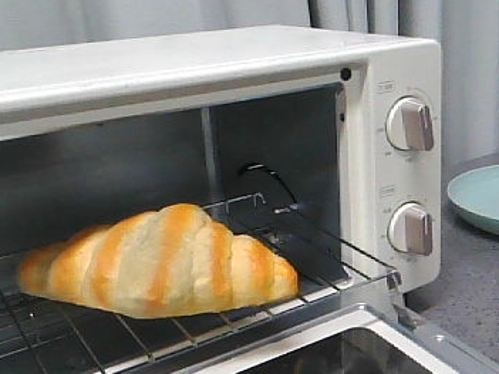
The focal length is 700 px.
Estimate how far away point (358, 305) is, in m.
0.473
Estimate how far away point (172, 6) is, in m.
0.644
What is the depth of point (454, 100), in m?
0.894
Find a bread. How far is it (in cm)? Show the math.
Pixel: (168, 262)
Opposite edges: (17, 278), (269, 249)
Size in the image = √((269 − 17)² + (278 − 249)²) = 254 px
True size ≈ 14.8 cm
Depth = focal length × true size / size in the image = 700 × 14.8 / 254 = 40.8 cm
